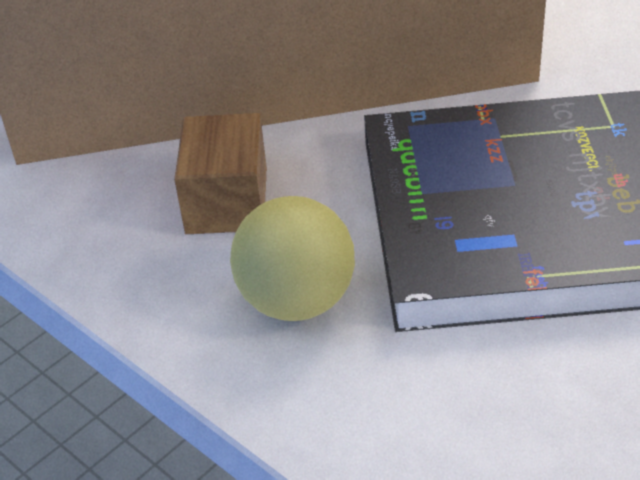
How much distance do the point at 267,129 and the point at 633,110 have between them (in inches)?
7.82

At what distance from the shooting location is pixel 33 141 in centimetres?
61.1

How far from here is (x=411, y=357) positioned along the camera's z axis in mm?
499

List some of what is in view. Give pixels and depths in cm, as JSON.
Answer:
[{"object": "block", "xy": [220, 171], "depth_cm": 54.2}]

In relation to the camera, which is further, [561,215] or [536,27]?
[536,27]

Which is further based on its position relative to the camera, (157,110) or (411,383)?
(157,110)

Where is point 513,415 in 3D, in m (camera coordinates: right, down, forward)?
(0.082, 0.074, 0.472)

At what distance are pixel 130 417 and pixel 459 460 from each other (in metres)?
1.06

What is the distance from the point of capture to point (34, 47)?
572 mm

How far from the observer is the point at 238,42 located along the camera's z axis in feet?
1.94

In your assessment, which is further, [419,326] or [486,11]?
[486,11]

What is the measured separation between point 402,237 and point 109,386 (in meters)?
1.05

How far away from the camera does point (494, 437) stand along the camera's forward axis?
0.47 metres

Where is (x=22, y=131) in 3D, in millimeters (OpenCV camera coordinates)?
(-161, -59, 605)

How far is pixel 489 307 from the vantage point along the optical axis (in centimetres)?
50.6

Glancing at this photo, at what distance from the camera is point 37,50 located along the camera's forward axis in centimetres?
57.4

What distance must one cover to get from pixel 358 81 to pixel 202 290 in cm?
16.1

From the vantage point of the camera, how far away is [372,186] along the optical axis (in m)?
0.59
